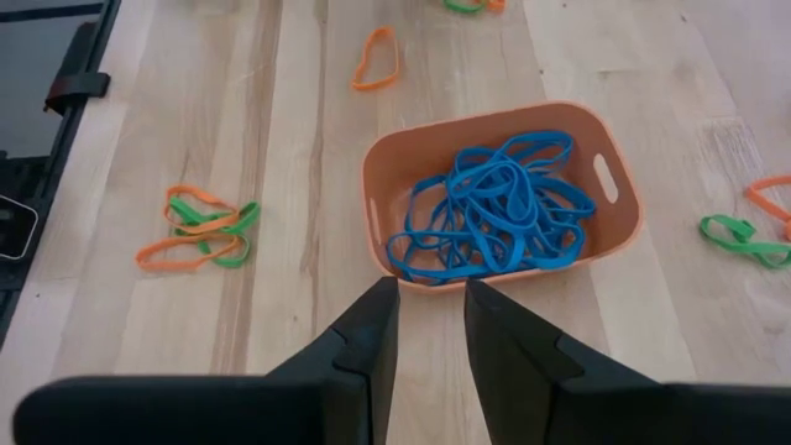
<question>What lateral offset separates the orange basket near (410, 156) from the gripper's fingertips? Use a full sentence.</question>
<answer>Measured left/right from the fingertips, the orange basket sits 2 millimeters to the left.</answer>
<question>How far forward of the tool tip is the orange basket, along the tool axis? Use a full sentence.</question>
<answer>Along the tool axis, the orange basket sits beyond the tool tip by 180 millimeters.</answer>
